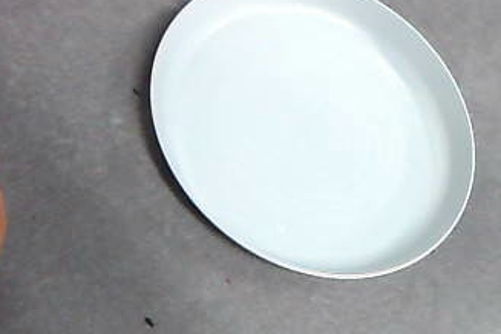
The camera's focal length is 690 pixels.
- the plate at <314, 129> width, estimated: 188 mm
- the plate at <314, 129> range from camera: 394 mm
